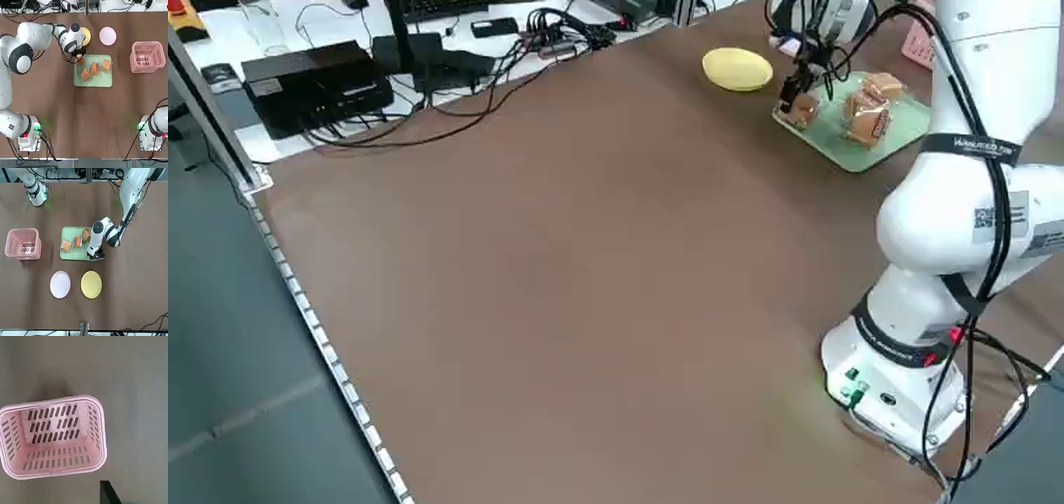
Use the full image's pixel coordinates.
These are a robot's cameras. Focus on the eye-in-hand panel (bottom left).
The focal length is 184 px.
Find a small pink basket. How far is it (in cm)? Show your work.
Location: (48, 467)
Edge pixels: (46, 400), (55, 476)
Apparent size = sqrt((55 - 46)**2 + (476 - 400)**2) = 77 px
Actual size ~ 20.2 cm
Distance from the camera = focal length * actual size / apparent size = 184 * 20.2 / 77 = 48.3 cm
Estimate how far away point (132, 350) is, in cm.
54.8
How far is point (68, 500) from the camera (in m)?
0.674
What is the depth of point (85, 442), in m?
0.611
